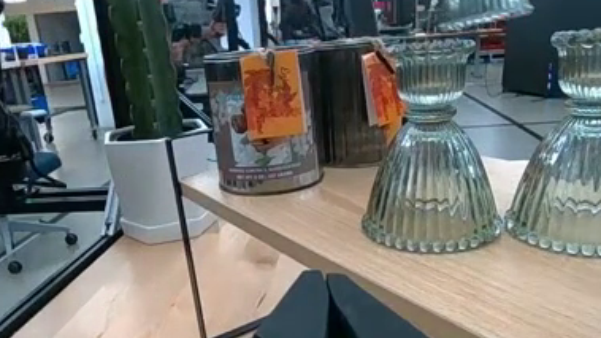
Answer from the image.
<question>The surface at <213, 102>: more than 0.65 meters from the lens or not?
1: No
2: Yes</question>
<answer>1</answer>
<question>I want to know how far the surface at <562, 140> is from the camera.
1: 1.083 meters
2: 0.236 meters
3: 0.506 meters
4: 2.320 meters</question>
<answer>2</answer>
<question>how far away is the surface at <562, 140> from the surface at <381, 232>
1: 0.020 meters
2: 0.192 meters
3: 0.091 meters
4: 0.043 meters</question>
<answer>3</answer>
